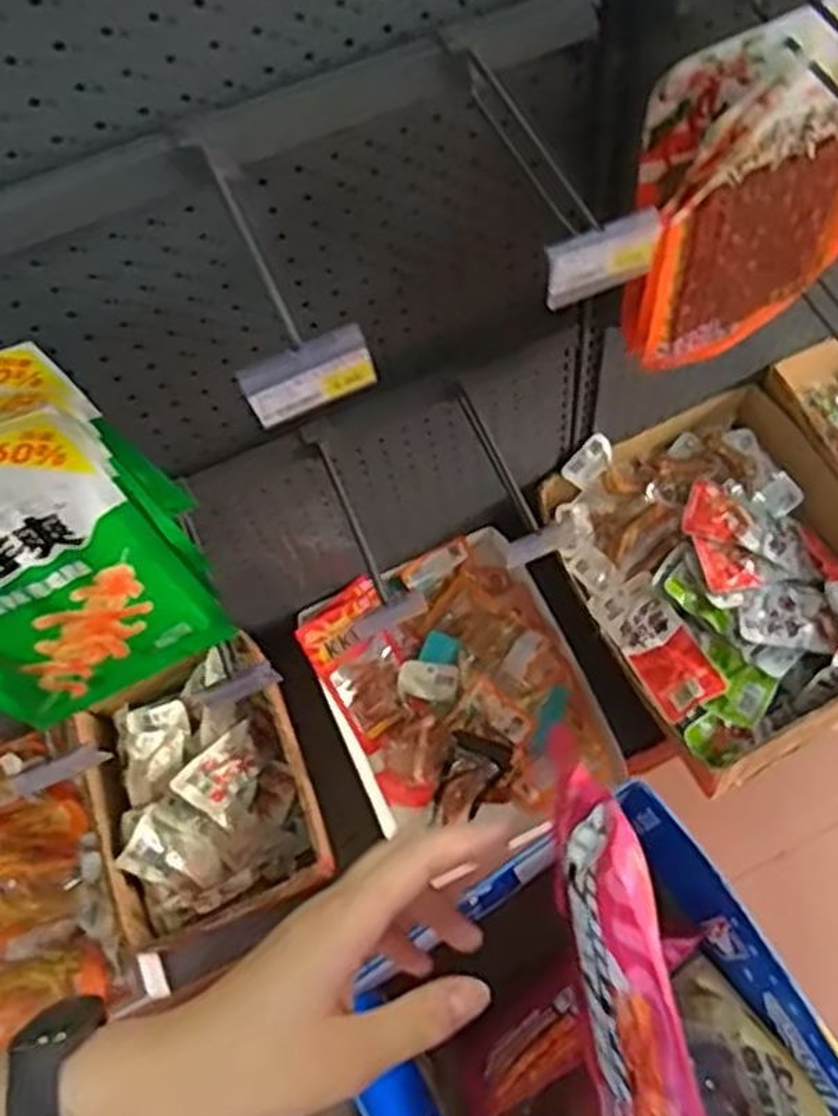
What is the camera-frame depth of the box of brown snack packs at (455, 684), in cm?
112.9
